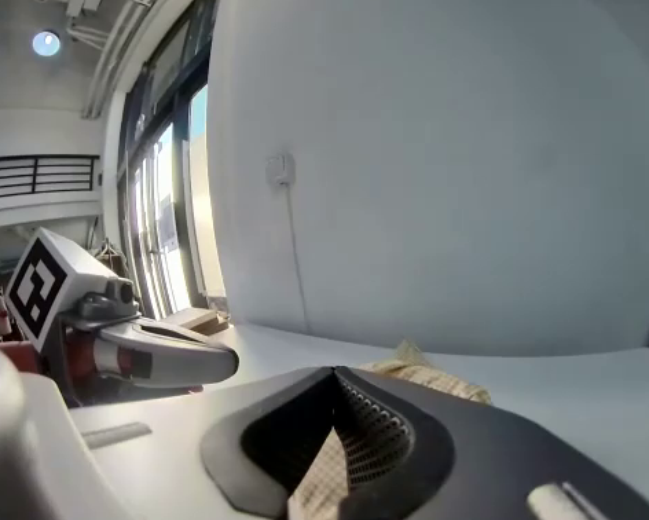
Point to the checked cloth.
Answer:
(316, 479)

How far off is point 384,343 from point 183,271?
1661 mm

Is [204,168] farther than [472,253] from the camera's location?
Yes

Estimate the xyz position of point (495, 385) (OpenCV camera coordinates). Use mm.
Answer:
(258, 190, 226)

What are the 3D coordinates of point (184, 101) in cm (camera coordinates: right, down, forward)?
(-127.4, -144.0, 144.1)

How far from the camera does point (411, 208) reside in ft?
1.459

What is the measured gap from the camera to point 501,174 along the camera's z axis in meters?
0.337

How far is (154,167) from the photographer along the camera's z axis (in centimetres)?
181.6

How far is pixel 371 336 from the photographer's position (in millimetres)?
524

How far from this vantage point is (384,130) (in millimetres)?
451

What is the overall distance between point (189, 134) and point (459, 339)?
2.225m

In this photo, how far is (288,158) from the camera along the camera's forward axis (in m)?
0.600

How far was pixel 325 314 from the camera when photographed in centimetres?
60.1

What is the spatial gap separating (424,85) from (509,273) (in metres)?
0.475

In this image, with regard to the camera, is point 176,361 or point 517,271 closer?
point 176,361

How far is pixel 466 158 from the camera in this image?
37.0cm

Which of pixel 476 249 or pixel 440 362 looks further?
pixel 476 249

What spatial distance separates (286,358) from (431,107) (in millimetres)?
679
